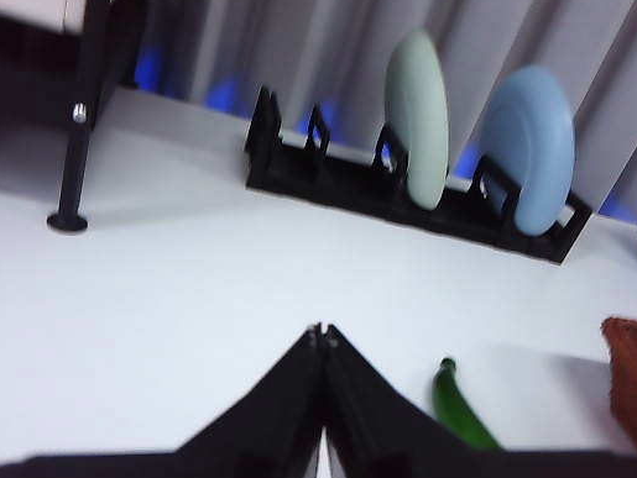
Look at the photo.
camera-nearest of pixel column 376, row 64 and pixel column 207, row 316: pixel column 207, row 316
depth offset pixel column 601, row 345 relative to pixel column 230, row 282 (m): 0.103
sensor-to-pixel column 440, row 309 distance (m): 0.510
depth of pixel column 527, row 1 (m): 0.767
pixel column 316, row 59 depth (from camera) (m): 0.769
